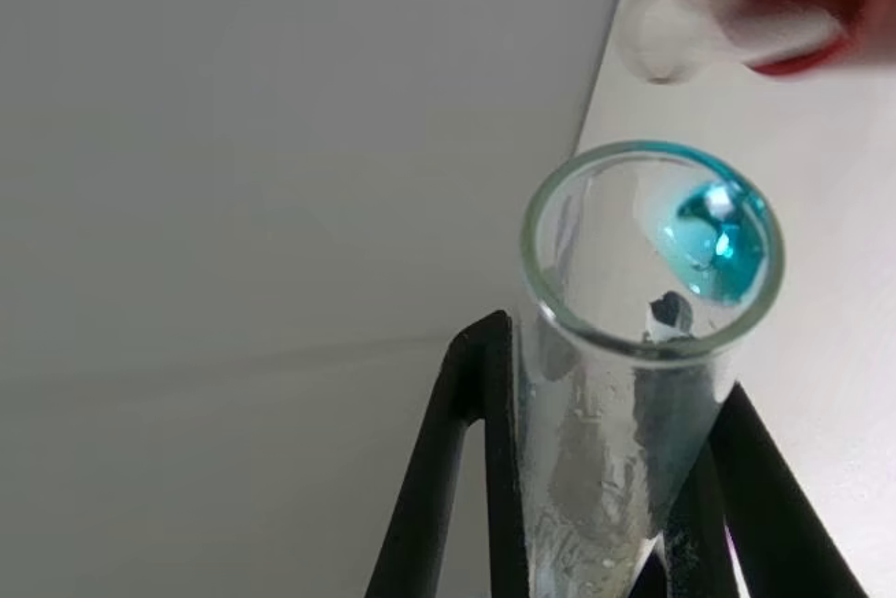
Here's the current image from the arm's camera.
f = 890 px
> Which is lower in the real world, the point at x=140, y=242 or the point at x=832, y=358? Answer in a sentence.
The point at x=832, y=358 is lower.
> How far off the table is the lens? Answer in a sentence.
It's 270 mm up.
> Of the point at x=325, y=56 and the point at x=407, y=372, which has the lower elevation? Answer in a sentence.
The point at x=407, y=372 is lower.
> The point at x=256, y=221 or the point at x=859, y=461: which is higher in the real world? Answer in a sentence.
The point at x=256, y=221 is higher.
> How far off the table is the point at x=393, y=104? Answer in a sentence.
It's 119 mm up.
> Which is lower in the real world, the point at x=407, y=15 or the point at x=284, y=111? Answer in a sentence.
The point at x=407, y=15 is lower.
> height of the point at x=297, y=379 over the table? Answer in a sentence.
It's 165 mm up.
